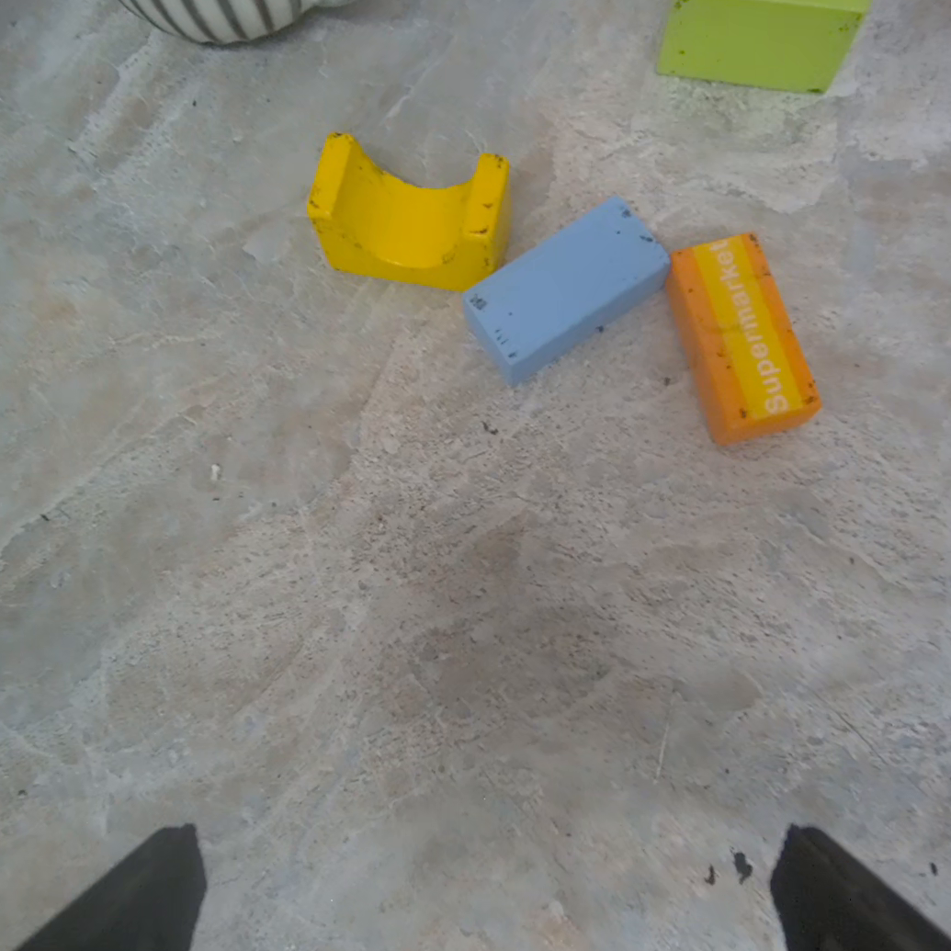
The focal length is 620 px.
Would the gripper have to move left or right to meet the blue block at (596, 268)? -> From what I can see, right.
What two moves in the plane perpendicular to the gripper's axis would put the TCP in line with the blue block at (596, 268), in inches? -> To center the blue block at (596, 268) on the tool axis, the gripper moves 1.4 inches right and 2.5 inches up.
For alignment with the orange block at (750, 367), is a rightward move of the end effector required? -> yes
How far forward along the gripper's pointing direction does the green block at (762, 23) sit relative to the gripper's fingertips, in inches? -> Around 7.3 inches to go.
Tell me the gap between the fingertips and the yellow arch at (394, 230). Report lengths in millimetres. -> About 177 millimetres straight-line.
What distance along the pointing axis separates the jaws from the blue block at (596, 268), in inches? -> That'd be 5.6 inches.
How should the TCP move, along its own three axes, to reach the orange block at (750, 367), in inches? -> It's 3.1 inches right, 1.6 inches up and 4.7 inches forward.
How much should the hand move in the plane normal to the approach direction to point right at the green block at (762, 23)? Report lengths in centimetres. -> To line the gripper up with the green block at (762, 23) in its own frame, it should move 9.3 centimetres right and 13.0 centimetres up.
